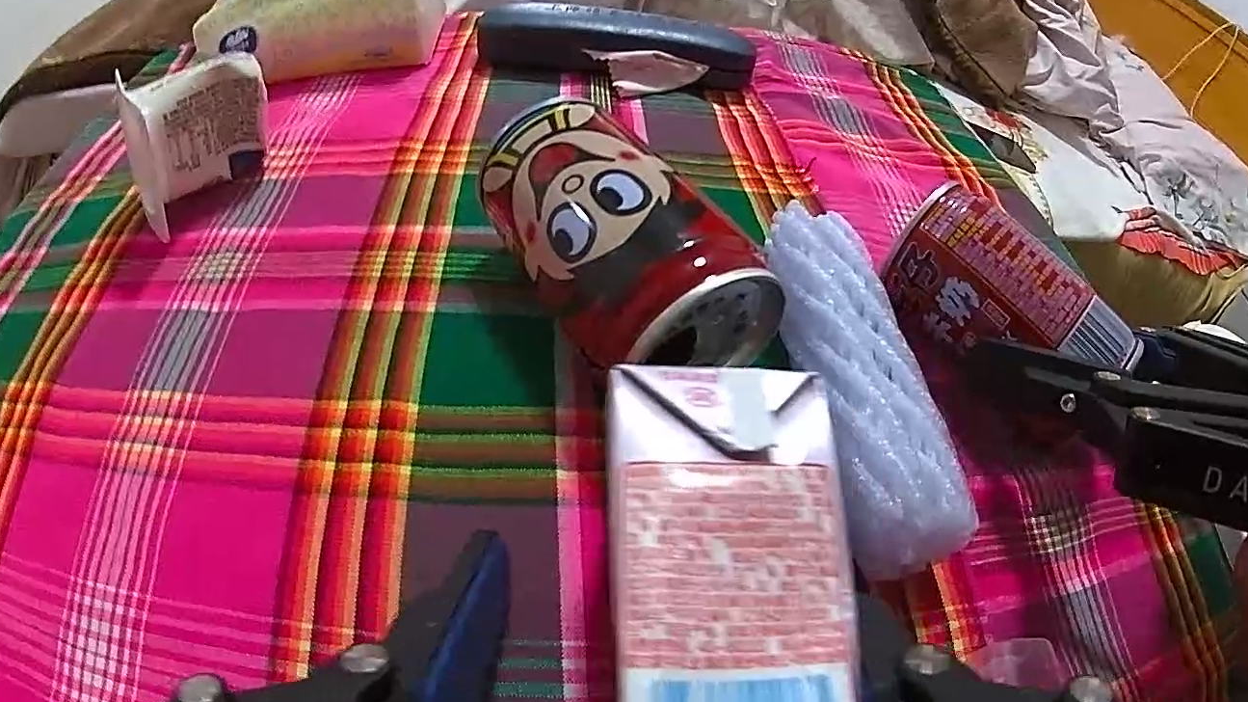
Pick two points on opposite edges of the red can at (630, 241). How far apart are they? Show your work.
Real size ≈ 4.5 cm
Opposite edges: (558, 318), (687, 182)
Size in pixels = √((687 − 558)² + (318 − 182)²) = 187 px
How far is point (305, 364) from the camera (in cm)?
15.0
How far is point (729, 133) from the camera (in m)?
0.256
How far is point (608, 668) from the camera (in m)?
0.117
